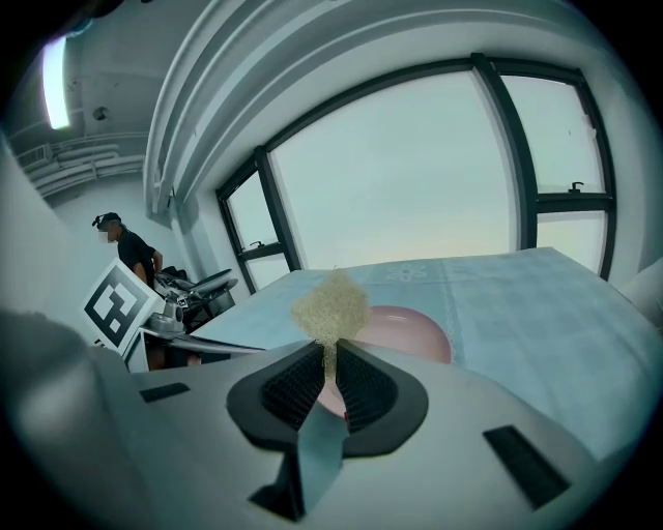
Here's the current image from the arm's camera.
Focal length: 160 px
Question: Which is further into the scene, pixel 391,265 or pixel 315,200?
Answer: Ranking pixel 391,265 and pixel 315,200 by depth, the farther comes out as pixel 315,200.

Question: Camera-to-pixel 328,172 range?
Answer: The camera sees pixel 328,172 at a depth of 1.013 m.

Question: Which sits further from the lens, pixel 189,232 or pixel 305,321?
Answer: Of pixel 305,321 and pixel 189,232, the one with the larger depth is pixel 189,232.

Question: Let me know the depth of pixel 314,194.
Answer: By my estimate, pixel 314,194 is 1.133 m from the camera.

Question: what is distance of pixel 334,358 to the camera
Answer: The distance from the camera to pixel 334,358 is 0.100 m.

